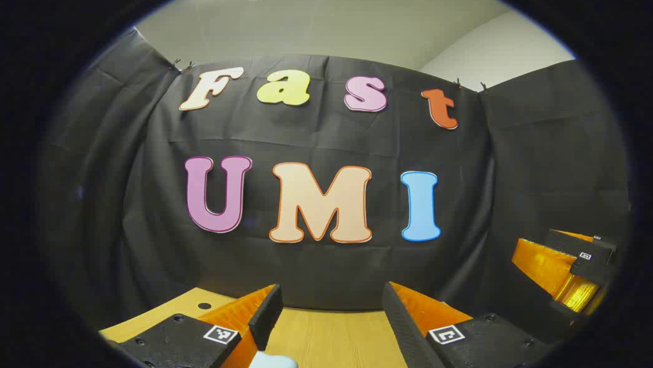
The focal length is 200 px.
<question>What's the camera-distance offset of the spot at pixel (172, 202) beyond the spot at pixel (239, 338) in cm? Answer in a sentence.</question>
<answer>Relative to the camera, the spot at pixel (172, 202) is deeper than the spot at pixel (239, 338) by 54.6 cm.</answer>
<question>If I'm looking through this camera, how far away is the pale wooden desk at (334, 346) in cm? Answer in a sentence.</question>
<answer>The pale wooden desk at (334, 346) sits 39.5 cm from the camera.</answer>
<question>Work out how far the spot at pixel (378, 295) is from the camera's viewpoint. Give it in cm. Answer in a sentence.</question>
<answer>The estimated depth of the spot at pixel (378, 295) from the camera is 58.3 cm.</answer>
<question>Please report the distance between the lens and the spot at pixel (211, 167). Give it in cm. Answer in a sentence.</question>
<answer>In this image, the depth of the spot at pixel (211, 167) is roughly 61.7 cm.</answer>
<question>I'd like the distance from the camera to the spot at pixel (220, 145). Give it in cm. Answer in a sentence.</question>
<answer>The spot at pixel (220, 145) is at a depth of 63.0 cm.</answer>
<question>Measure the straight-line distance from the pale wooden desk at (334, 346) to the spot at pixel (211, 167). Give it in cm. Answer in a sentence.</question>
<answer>The real-world distance between the pale wooden desk at (334, 346) and the spot at pixel (211, 167) is approximately 77.0 cm.</answer>
